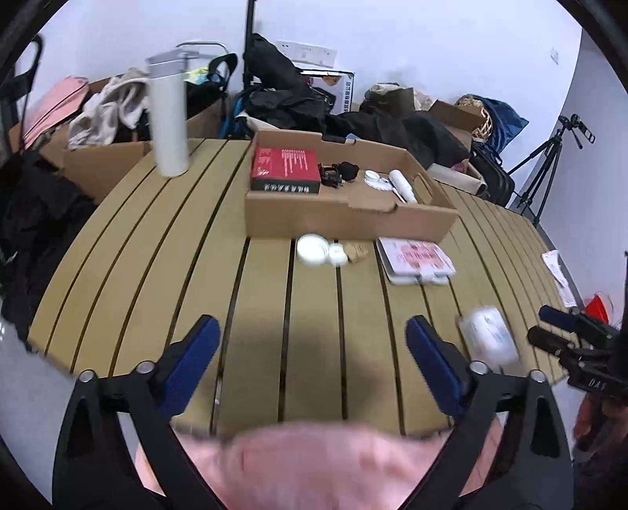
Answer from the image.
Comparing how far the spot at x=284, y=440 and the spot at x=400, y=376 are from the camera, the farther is the spot at x=400, y=376.
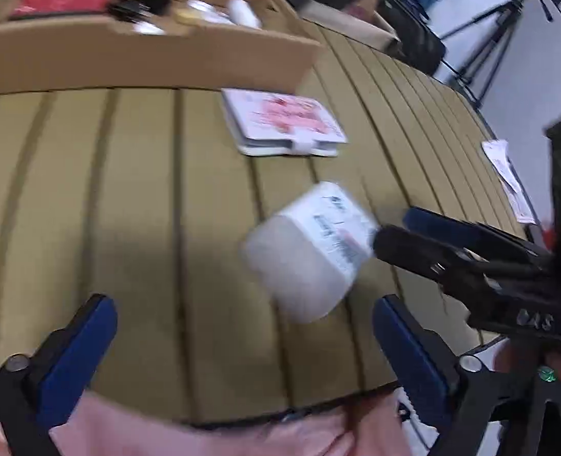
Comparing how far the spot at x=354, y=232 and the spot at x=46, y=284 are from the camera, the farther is the spot at x=354, y=232.
